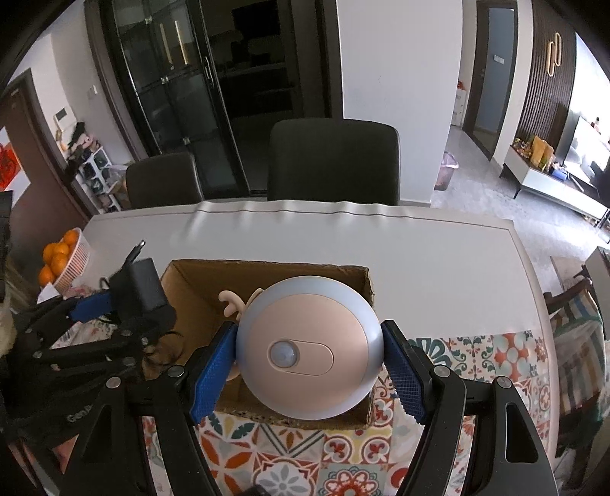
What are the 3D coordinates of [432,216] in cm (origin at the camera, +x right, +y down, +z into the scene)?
(27.6, -10.3, 46.5)

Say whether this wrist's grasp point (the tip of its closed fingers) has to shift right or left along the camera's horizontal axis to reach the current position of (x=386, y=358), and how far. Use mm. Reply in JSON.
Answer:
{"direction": "right", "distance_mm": 35}

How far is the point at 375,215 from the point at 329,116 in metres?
0.945

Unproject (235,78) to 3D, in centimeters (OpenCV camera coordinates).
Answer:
(-68.2, -172.1, 161.8)

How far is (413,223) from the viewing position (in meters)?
0.458

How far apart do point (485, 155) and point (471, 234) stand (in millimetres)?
2697

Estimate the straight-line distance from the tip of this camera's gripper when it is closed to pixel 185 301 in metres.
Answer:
0.228

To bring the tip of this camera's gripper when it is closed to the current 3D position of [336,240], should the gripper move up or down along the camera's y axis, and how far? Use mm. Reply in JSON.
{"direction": "up", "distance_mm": 79}

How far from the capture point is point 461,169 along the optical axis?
1824mm

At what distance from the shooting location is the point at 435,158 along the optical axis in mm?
1159

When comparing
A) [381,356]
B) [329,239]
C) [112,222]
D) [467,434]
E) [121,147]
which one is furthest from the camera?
[121,147]

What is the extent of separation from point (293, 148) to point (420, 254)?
448 millimetres

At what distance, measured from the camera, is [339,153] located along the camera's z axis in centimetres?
59.2

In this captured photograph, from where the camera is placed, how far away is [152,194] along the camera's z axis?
0.626 meters

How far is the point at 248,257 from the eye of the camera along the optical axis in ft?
1.465

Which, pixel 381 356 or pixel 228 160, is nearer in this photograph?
pixel 381 356

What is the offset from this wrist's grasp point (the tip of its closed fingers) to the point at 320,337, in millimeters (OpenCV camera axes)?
(4, -6, -38)

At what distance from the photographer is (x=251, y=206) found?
0.532m

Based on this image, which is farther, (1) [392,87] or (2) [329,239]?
(1) [392,87]

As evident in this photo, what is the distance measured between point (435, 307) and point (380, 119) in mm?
1099

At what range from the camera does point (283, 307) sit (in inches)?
3.85

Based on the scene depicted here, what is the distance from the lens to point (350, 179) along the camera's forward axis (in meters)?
0.620

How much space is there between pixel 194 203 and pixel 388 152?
561 mm

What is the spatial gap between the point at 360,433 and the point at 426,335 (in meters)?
0.178

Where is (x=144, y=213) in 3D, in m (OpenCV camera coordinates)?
(-0.513, -0.155, 0.594)

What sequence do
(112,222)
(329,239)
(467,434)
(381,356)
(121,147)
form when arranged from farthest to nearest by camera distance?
(121,147), (112,222), (329,239), (467,434), (381,356)

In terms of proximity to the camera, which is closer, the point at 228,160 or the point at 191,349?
the point at 191,349
